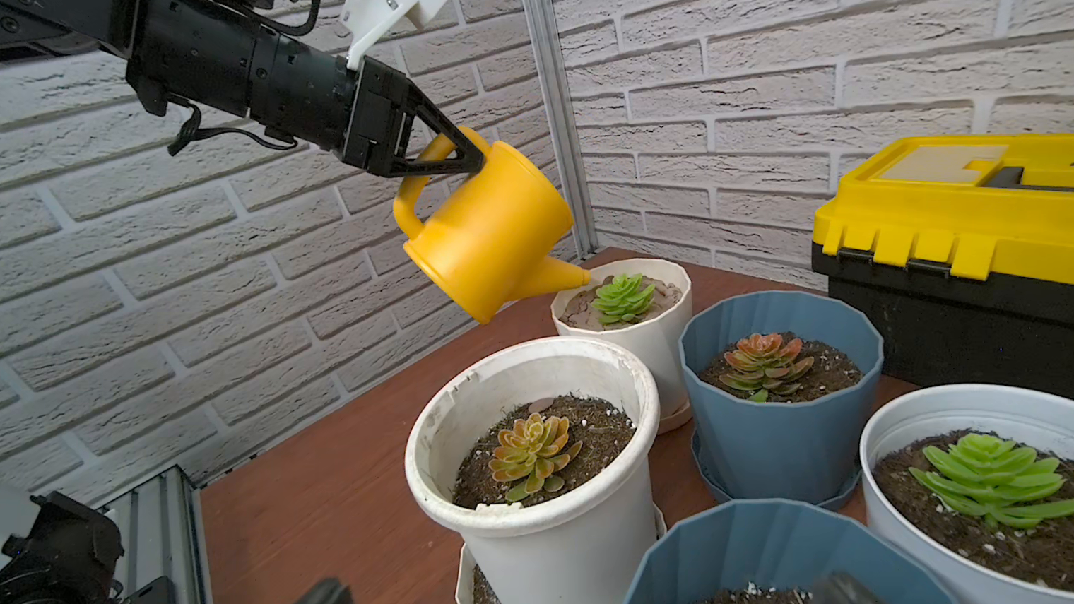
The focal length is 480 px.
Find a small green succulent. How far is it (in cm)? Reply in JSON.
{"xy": [993, 471], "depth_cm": 23.9}
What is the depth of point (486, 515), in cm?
24.7
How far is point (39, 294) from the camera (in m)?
0.515
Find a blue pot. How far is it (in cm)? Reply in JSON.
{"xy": [781, 448], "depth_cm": 31.4}
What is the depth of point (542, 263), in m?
0.422
